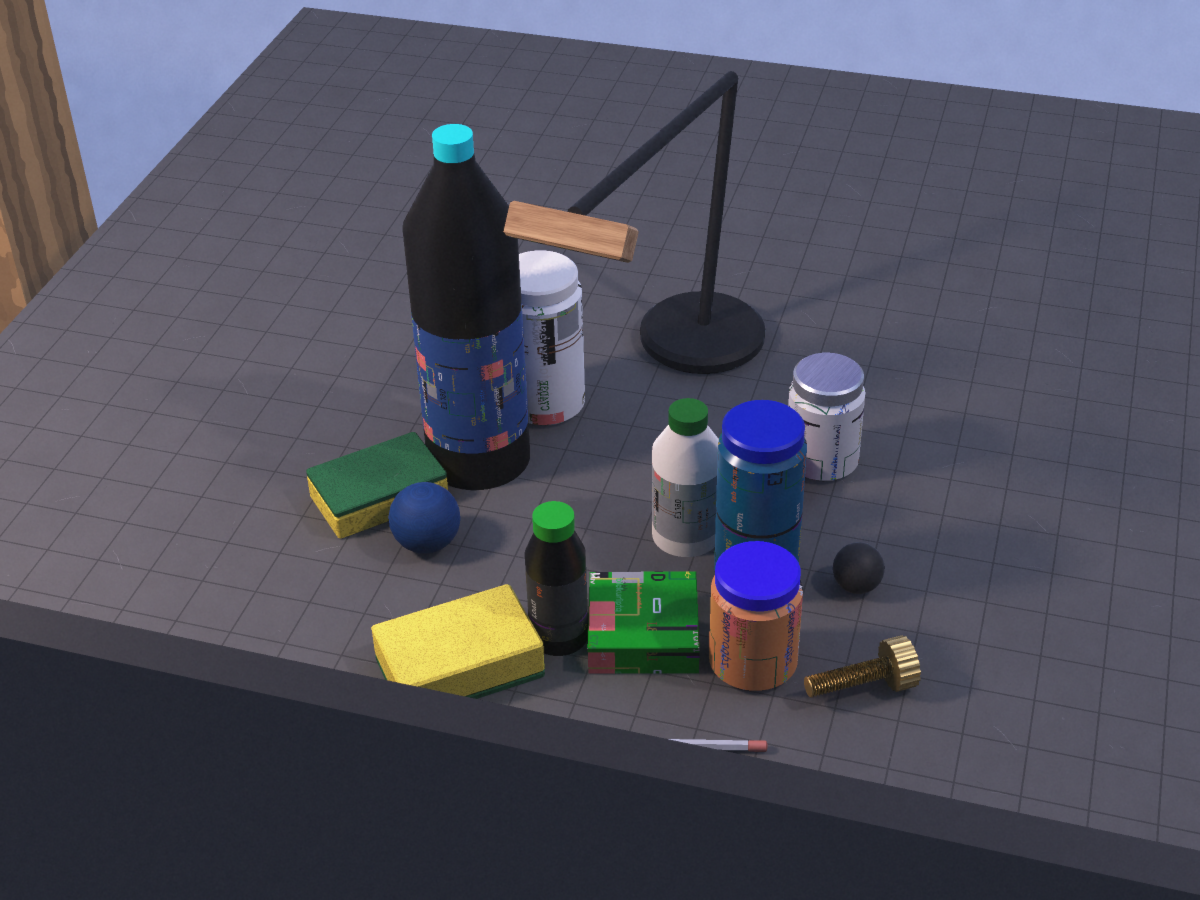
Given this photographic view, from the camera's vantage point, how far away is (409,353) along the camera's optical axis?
1.63 m

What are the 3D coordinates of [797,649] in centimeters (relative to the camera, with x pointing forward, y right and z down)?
(129.9, 14.4, 14.6)

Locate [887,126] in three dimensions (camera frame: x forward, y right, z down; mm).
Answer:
(1933, 312, -351)

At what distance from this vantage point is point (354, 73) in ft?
6.72

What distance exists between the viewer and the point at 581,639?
4.381 feet

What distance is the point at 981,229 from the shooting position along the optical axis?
1772 mm

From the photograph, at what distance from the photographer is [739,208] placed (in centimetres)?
181.1

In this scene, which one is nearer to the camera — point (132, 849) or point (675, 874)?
point (675, 874)

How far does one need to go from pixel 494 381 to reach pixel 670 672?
10.87 inches

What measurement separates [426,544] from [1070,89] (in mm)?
2471

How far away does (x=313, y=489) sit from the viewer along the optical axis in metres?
1.46

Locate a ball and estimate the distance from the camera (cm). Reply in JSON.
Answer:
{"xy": [858, 568], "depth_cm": 135.3}

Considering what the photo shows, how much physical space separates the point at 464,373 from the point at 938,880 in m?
0.80

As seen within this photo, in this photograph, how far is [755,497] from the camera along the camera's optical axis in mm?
1304

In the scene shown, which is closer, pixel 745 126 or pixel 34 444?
pixel 34 444

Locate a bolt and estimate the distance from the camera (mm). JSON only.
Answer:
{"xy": [887, 666], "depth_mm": 1287}

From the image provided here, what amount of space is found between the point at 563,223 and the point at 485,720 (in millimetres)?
603

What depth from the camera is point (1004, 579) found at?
1.39 meters

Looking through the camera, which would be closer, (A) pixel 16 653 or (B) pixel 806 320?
(A) pixel 16 653
